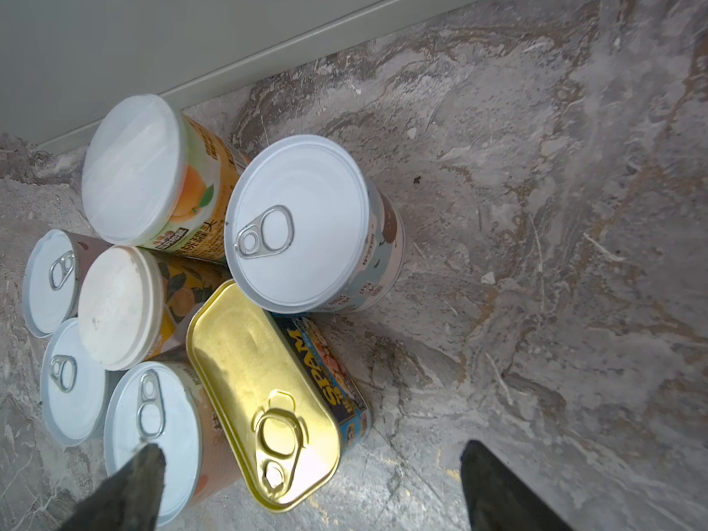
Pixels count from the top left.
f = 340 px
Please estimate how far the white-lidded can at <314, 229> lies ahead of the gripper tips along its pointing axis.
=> Still 3 in.
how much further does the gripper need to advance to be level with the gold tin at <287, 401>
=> The gold tin is 2 in ahead.
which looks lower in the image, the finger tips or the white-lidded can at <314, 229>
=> In the image, the finger tips appear lower than the white-lidded can at <314, 229>.
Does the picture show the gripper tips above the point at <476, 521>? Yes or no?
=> Yes.
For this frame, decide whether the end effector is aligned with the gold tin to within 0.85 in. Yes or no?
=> No
